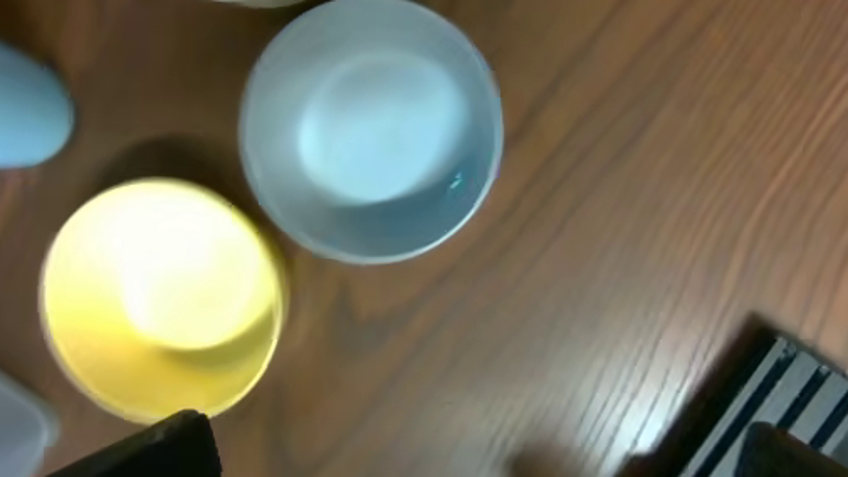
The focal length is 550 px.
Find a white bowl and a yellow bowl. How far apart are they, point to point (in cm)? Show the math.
White bowl: pixel (370, 131), depth ≈ 29.0 cm
Yellow bowl: pixel (162, 274), depth ≈ 30.4 cm
Gap in the image plane ≈ 14.2 cm
Depth gap = 30.4 − 29.0 = 1.4 cm
Straight-line distance = √(gap in the image plane² + depth gap²) = √(14.2² + 1.4²) = 14.3 cm
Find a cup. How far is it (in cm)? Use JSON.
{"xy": [5, 115], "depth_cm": 25.3}
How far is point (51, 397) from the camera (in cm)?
31.7
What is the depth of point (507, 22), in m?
0.282
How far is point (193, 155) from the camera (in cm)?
29.6
